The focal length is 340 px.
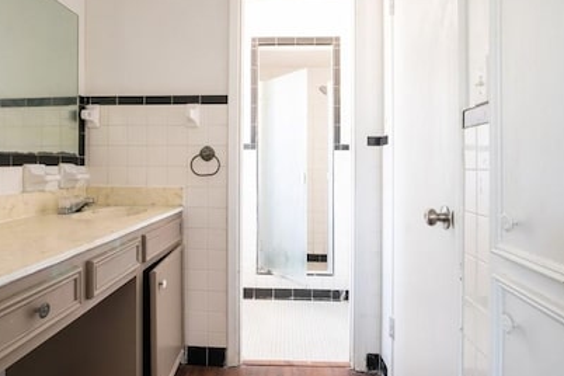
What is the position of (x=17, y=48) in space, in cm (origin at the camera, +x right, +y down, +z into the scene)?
(-115, -61, 135)

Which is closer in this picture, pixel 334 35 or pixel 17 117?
pixel 17 117

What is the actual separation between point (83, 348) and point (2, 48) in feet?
4.13

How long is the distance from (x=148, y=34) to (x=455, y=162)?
1.70 meters

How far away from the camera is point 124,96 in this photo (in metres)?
1.85

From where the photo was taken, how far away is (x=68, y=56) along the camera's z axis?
1.68 metres

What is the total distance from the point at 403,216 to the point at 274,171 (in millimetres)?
1770

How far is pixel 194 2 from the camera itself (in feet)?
5.94

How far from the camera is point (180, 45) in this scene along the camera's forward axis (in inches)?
72.0

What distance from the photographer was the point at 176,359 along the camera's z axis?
174 cm

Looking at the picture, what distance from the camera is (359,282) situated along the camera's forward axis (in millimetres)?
1892

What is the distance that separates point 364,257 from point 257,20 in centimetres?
207

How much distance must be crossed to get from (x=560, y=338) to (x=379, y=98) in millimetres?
1401

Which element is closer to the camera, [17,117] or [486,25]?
[486,25]

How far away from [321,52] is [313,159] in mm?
1022

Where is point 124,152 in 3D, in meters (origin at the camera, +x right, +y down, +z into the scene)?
(-0.92, -0.21, 1.87)

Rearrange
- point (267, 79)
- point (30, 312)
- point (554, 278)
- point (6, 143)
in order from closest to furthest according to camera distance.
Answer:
point (554, 278)
point (30, 312)
point (6, 143)
point (267, 79)

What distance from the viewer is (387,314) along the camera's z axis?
69.5 inches

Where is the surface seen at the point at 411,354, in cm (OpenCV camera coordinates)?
(51, 65, 142)

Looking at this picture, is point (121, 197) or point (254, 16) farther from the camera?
point (254, 16)

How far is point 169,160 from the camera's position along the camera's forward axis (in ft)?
6.13

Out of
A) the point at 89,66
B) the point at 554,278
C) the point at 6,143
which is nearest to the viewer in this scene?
the point at 554,278

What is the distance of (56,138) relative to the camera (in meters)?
1.63
